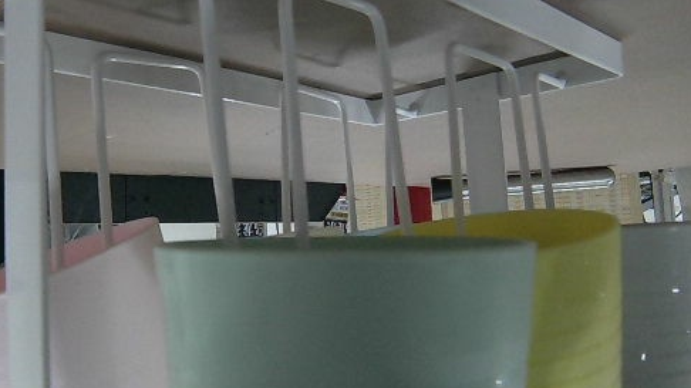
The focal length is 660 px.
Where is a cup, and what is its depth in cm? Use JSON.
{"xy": [350, 371], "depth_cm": 10.0}
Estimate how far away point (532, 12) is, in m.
0.215
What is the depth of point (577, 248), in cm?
16.1
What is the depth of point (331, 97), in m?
0.310
